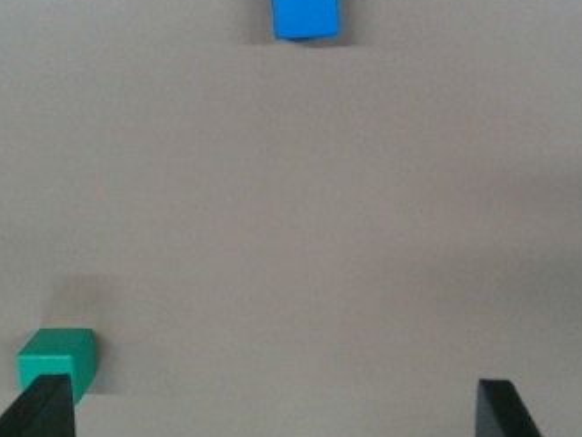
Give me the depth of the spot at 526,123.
57.4cm
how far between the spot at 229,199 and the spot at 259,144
5.6cm
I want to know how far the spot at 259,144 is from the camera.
59.2cm
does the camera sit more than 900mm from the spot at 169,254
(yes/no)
No
